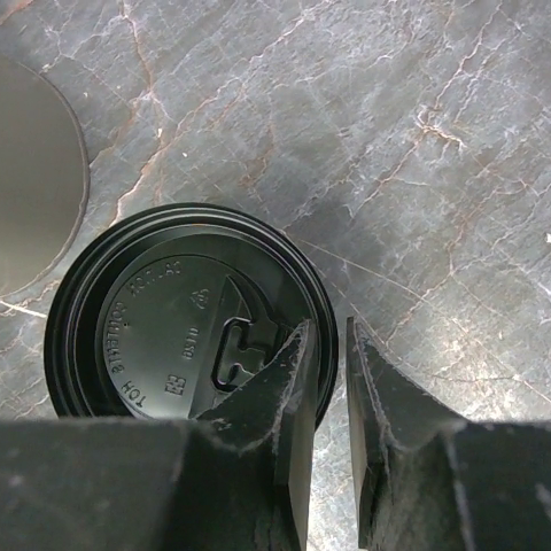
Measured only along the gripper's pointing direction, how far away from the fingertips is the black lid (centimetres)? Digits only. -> 2
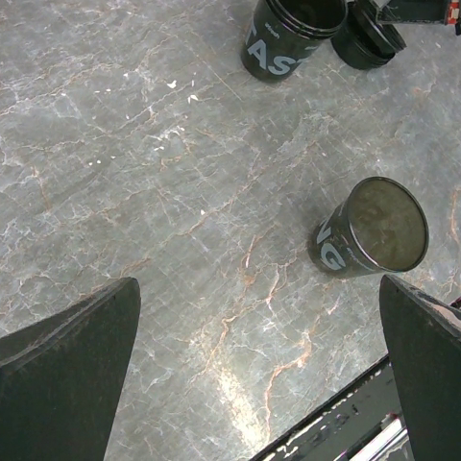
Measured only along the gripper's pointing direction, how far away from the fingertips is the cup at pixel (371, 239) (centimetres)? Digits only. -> 14
